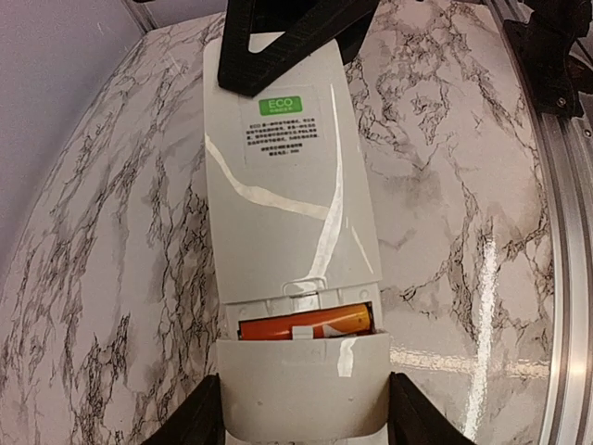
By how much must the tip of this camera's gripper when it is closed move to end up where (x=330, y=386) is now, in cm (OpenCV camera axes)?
(0.7, -0.6, -0.7)

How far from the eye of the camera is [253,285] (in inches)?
3.70

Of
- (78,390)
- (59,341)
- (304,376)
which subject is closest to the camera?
(304,376)

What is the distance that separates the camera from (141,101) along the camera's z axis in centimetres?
42.7

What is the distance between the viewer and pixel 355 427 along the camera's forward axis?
0.084 metres

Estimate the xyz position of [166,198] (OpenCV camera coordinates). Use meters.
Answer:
(-0.150, -0.033, 0.323)

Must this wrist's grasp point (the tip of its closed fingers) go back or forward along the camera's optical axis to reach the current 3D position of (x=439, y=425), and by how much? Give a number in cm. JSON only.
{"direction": "back", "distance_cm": 3.4}

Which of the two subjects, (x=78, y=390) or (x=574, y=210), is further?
(x=78, y=390)

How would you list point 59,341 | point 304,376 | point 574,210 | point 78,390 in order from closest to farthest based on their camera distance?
1. point 304,376
2. point 574,210
3. point 78,390
4. point 59,341

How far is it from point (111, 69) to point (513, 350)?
0.794m

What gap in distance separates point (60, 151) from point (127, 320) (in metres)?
0.396

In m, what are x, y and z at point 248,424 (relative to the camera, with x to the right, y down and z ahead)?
(-0.017, 0.062, 0.086)

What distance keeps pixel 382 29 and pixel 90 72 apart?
567mm

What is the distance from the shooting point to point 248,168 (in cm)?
9.8

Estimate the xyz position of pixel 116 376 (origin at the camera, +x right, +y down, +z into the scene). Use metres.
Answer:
(-0.185, 0.147, 0.250)

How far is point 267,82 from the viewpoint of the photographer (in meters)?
0.100

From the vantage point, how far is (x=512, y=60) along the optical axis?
304 millimetres

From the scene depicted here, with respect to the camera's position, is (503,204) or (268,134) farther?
(503,204)

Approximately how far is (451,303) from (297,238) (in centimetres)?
17.6

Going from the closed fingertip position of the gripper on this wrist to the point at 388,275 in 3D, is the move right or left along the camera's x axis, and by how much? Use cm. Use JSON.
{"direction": "right", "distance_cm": 6.7}

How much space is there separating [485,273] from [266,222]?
203 millimetres

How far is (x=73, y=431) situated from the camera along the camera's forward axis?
232 mm

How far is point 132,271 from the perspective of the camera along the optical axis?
29.5 cm

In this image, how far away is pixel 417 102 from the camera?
11.92 inches

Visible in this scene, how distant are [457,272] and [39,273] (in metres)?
0.511

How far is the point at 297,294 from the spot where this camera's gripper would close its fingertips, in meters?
0.033

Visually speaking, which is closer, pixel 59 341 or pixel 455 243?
pixel 455 243
